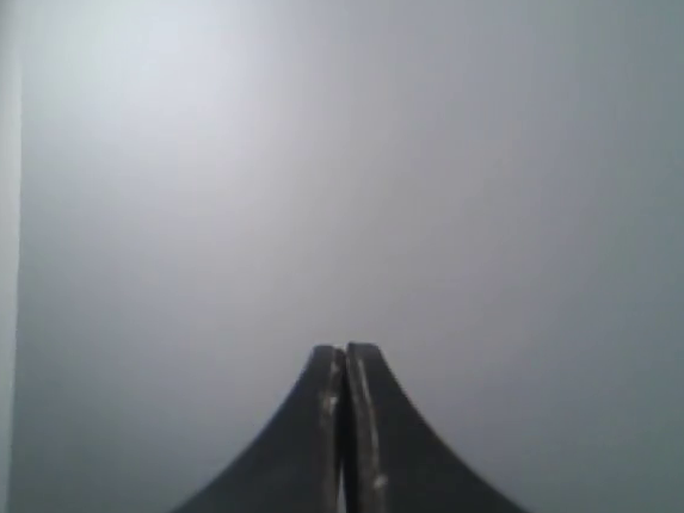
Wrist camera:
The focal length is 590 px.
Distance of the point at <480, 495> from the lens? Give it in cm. 7.2 centimetres
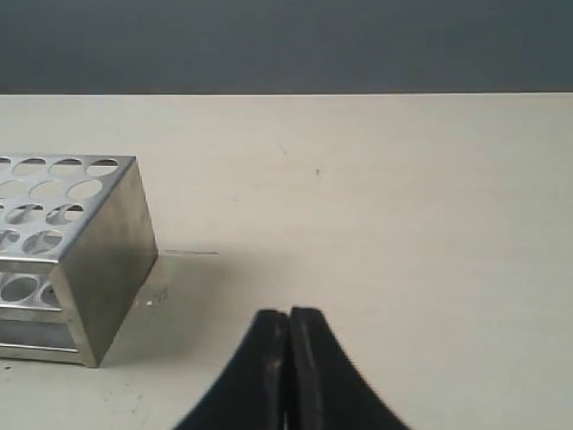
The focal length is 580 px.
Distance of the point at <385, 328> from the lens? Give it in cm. 37.2 centimetres
